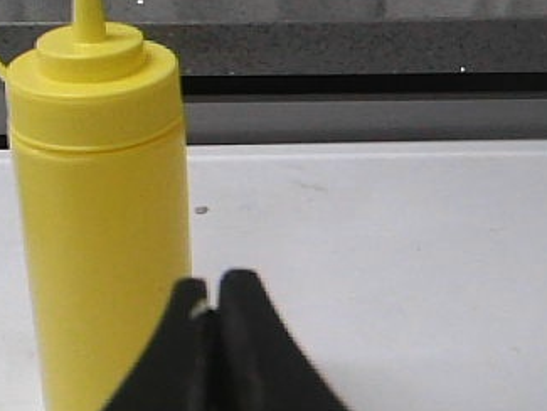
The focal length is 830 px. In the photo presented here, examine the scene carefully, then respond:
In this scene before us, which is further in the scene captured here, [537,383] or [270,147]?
[270,147]

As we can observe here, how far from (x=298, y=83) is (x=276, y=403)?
20.97 inches

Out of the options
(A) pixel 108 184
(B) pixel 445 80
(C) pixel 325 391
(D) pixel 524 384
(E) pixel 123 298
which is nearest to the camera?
(C) pixel 325 391

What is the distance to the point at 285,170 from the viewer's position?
57.2 centimetres

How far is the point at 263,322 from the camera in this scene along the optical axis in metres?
0.099

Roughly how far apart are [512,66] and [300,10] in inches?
5.95

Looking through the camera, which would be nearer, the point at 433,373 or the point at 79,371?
the point at 79,371

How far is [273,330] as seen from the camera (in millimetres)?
97

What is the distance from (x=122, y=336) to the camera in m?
0.307

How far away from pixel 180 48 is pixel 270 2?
84mm

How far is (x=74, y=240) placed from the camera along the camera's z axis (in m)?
0.284

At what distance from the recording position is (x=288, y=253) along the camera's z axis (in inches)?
19.07

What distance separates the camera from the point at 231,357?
9.2 centimetres

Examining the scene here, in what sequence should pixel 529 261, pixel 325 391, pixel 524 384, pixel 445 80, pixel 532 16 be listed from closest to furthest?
pixel 325 391, pixel 524 384, pixel 529 261, pixel 532 16, pixel 445 80

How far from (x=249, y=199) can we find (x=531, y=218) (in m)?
0.172

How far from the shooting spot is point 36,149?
0.271m

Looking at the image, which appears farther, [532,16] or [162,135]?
[532,16]

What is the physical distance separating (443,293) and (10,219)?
26.0cm

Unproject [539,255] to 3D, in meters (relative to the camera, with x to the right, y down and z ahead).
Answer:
(0.149, 0.027, 0.489)

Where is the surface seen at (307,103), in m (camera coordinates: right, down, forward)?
(0.025, -0.074, 0.601)

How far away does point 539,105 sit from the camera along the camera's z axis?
61.2 centimetres

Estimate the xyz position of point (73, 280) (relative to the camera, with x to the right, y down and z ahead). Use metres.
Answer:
(-0.071, 0.026, 0.293)

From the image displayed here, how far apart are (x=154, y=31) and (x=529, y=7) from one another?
265 mm
